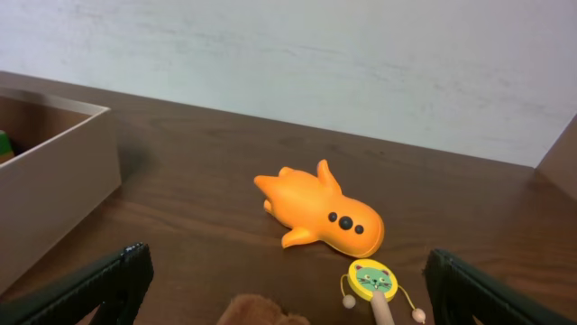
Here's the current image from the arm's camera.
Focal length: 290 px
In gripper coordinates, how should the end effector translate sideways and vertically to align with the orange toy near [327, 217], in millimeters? Right 42 millimeters / down 107 millimeters.
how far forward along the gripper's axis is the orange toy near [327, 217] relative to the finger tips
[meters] ~0.180 meters.
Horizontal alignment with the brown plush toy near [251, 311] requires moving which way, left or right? Left.
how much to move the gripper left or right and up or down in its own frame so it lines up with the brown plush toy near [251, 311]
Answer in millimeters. Left 23 millimeters / down 100 millimeters.
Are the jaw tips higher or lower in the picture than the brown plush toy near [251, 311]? Higher.
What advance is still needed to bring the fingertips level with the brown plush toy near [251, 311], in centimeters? ~6.3 centimeters.
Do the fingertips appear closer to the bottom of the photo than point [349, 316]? No.
